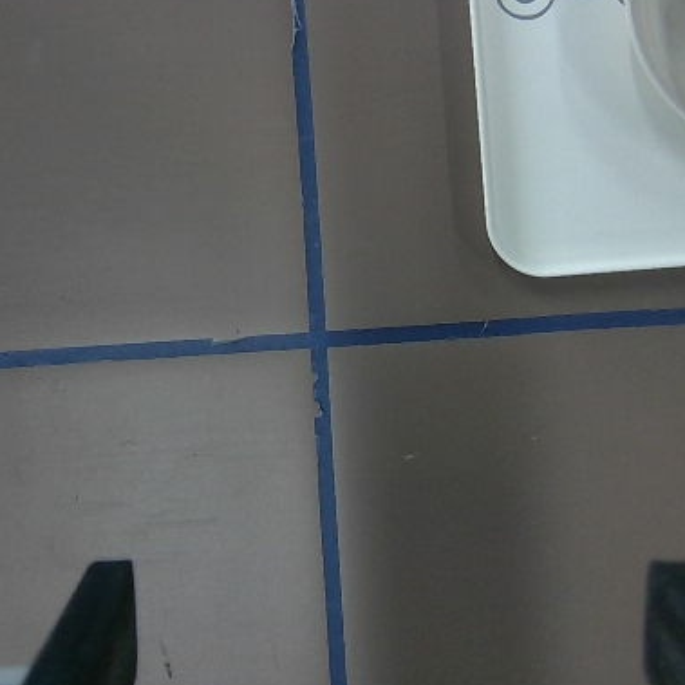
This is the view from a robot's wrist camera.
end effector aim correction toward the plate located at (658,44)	Right: 0.188 m and up: 0.160 m
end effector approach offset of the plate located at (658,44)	0.364 m
